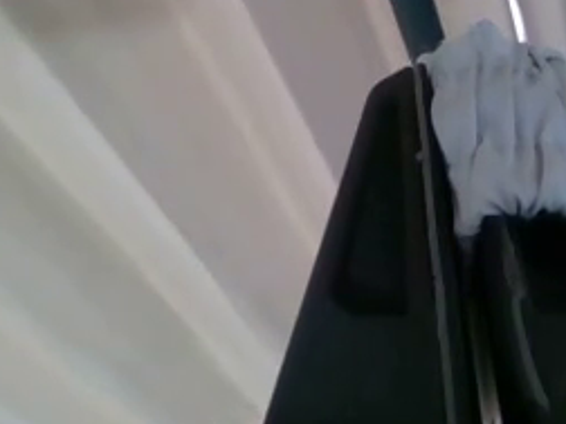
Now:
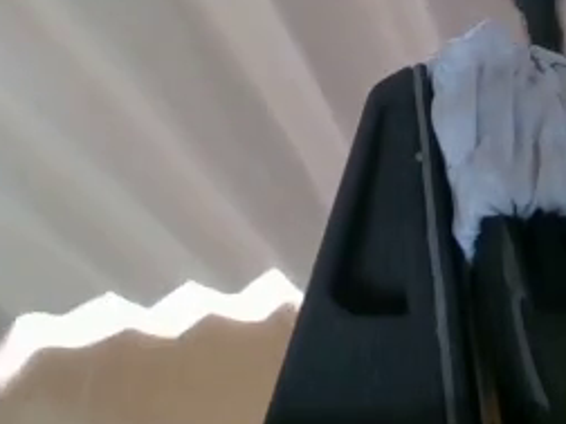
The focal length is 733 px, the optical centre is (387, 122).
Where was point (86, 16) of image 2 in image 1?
out of view
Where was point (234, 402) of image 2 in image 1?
out of view
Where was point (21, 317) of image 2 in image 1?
out of view
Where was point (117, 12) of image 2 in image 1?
out of view
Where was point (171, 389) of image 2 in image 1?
out of view
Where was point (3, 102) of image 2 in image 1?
out of view
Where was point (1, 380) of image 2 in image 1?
out of view
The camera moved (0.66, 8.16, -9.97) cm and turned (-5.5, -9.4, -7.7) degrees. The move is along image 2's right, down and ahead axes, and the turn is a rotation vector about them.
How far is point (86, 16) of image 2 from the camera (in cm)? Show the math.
Same point in image 1: out of view, so can't triangulate
Depth ≈ 78.0 cm
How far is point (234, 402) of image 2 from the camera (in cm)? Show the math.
Same point in image 1: out of view, so can't triangulate
Depth ≈ 124.1 cm
